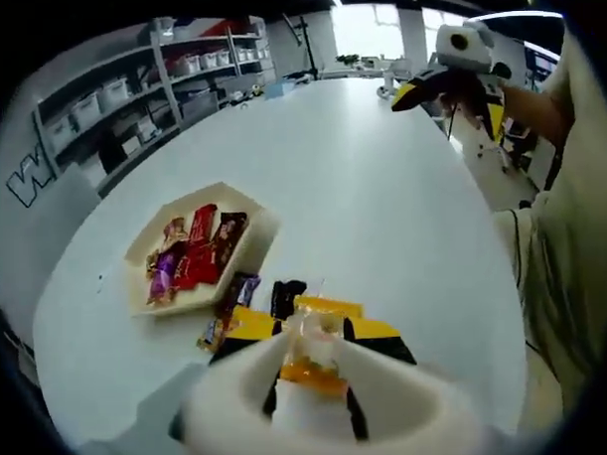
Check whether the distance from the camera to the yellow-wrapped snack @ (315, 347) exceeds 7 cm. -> yes
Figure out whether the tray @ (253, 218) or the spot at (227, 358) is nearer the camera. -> the spot at (227, 358)
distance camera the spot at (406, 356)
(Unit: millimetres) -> 64 mm
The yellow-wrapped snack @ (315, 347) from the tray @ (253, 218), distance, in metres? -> 0.14 m
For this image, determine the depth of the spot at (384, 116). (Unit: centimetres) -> 48 cm
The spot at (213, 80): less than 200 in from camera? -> yes
